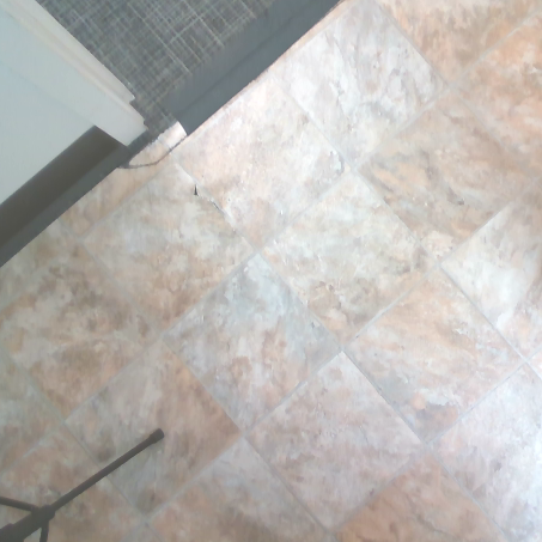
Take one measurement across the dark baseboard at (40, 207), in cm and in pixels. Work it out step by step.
Actual span ≈ 7.0 cm
Edges: (22, 186), (52, 221)
Apparent span = √((52 - 22)² + (221 - 186)²) = 46 px
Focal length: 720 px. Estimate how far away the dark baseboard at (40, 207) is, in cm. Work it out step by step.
Distance = focal length · actual span / apparent span = 720 · 7.0 / 46 = 109.6 cm
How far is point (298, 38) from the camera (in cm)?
106.3
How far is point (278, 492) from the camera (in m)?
1.045
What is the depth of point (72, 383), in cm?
105.3
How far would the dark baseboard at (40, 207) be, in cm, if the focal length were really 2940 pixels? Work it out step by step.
Distance = focal length · actual span / apparent span = 2940 · 7.0 / 46 = 447.4 cm
